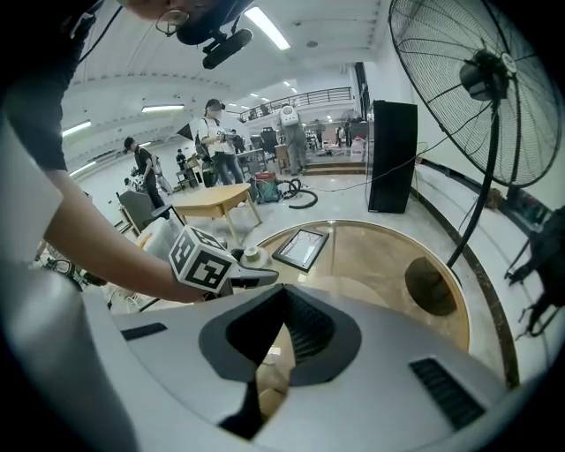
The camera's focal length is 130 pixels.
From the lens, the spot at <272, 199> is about 189.3 centimeters away.
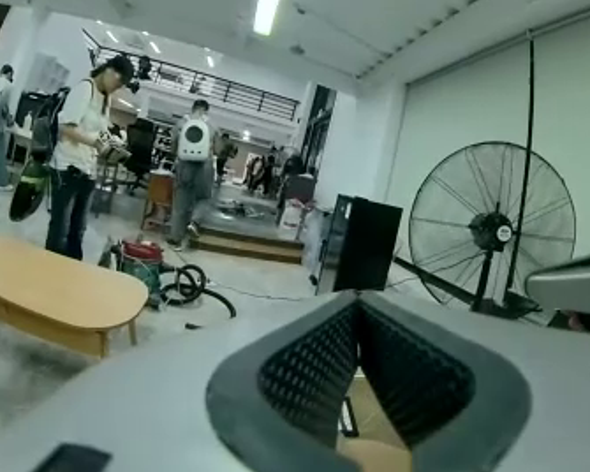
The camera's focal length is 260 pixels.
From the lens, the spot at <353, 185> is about 357.1 centimeters away.
